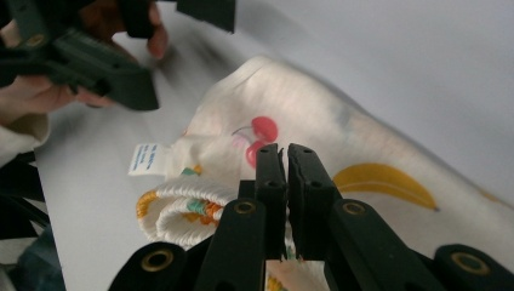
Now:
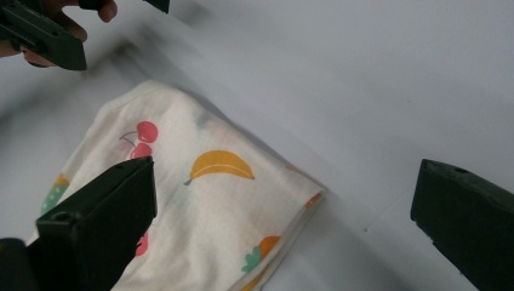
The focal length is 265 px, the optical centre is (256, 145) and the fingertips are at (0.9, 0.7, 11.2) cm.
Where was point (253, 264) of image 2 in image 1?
out of view
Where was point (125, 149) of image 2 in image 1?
[239, 147]
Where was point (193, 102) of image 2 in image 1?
[325, 92]
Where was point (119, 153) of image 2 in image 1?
[234, 151]
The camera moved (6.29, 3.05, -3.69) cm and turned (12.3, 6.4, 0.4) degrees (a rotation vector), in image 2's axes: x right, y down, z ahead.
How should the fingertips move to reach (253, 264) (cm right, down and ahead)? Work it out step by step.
In image 1: out of view, so can't triangulate
Estimated depth ≈ 12.7 cm
Right of the camera = (x − centre x) × depth ÷ focal length = (253 − 256) × 12.7 ÷ 265 = -0.1 cm
Down from the camera = (y − centre y) × depth ÷ focal length = (264 − 145) × 12.7 ÷ 265 = 5.7 cm
Offset = (right, down, depth) − fingertips = (-0.1, 5.7, 12.7) − (0.9, 0.7, 11.2) = (-1.0, 5.0, 1.5) cm
Between the fingers? no
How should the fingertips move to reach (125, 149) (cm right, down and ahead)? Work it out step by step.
In image 1: (239, 147)
Lens distortion: small
With the camera's turn undone = (239, 147) rotated by (-12.3, -6.4, -0.4) degrees = (208, 206)
Disparity in x = 208 − 125 = 83 px
Pixels from centre = 208 − 256 = -48 px
Depth = (focal length × move right − pixels from centre × move ahead) ÷ disparity = (265 × 6.29 − (-48) × (-3.69)) ÷ 83 = (1666.85 − 177.12) ÷ 83 = 1489.73 ÷ 83 = 17.9 cm
Right of the camera = (x − centre x) × depth ÷ focal length = (125 − 256) × 17.9 ÷ 265 = -8.8 cm
Down from the camera = (y − centre y) × depth ÷ focal length = (149 − 145) × 17.9 ÷ 265 = 0.3 cm
Offset = (right, down, depth) − fingertips = (-8.8, 0.3, 17.9) − (0.9, 0.7, 11.2) = (-9.7, -0.4, 6.7) cm
Between the fingers? no
